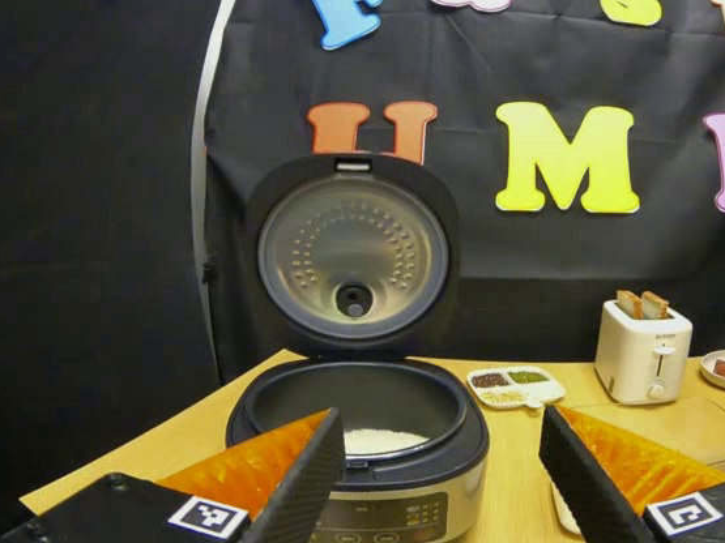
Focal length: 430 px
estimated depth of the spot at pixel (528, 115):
802 mm
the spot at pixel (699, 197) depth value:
696 mm
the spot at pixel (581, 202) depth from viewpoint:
799 mm
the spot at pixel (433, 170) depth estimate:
864 mm
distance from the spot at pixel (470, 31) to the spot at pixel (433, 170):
401 mm
